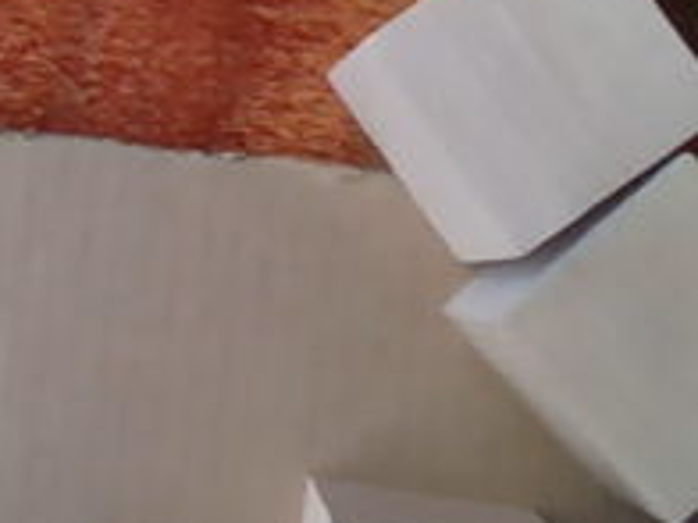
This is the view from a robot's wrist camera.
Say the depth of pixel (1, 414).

16.3 inches

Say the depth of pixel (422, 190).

16.1 inches

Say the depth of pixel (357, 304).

16.7 inches

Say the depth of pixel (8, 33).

16.3 inches

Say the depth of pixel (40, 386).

16.3 inches

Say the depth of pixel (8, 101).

16.3 inches

